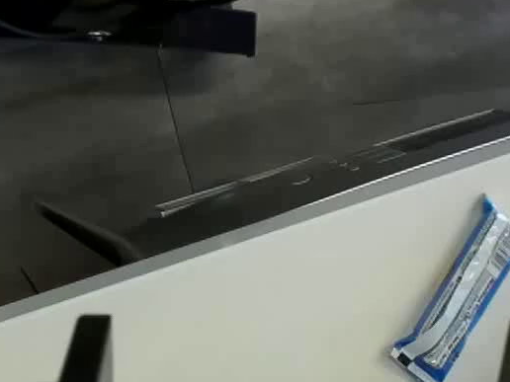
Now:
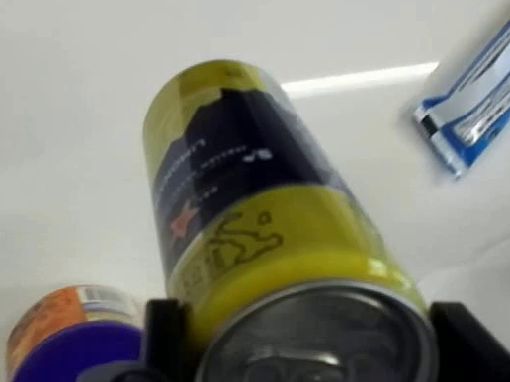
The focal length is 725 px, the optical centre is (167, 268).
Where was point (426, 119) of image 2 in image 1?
[401, 356]
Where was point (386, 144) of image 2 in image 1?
[373, 379]
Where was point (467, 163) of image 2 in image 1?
[439, 380]
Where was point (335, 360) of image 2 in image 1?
out of view
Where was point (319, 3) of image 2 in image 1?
[303, 291]
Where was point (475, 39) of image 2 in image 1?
[426, 289]
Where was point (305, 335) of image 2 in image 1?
out of view
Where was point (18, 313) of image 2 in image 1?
out of view
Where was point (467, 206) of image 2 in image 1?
out of view
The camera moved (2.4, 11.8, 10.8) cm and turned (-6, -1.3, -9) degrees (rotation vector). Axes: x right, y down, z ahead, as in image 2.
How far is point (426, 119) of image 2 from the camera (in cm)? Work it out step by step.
In image 1: (401, 356)
Lens distortion: small
Corrected for the turn = (401, 356) rotated by (6, 1.3, 9) degrees = (406, 317)
Parallax in y = 317 − 119 = 198 px
Pixels from centre = 317 − 268 = 49 px
Depth = (focal length × move down − pixels from centre × move ahead) / parallax = (725 × 11.8 − 49 × 10.8) / 198 = (8555 − 529.2) / 198 = 8025.8 / 198 = 40.5 cm
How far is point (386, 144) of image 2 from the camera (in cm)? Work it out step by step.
In image 1: (373, 379)
Lens distortion: small
Corrected for the turn = (373, 379) rotated by (6, 1.3, 9) degrees = (374, 335)
Parallax in y = 335 − 144 = 191 px
Pixels from centre = 335 − 268 = 67 px
Depth = (focal length × move down − pixels from centre × move ahead) / parallax = (725 × 11.8 − 67 × 10.8) / 191 = (8555 − 723.6) / 191 = 7831.4 / 191 = 41.0 cm
